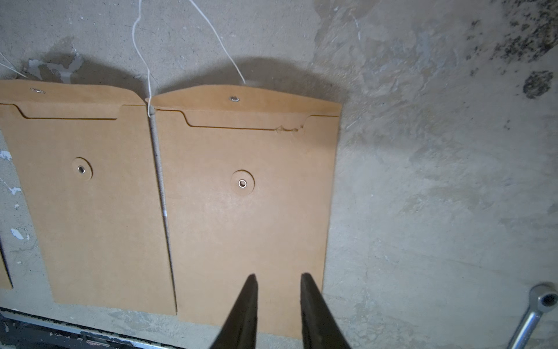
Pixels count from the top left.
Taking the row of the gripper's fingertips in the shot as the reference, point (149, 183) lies above it.
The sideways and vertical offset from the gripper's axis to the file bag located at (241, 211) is 0.039 m to the left and 0.036 m down.
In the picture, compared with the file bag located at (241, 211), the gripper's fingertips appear lower.
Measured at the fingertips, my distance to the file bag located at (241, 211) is 0.116 m.
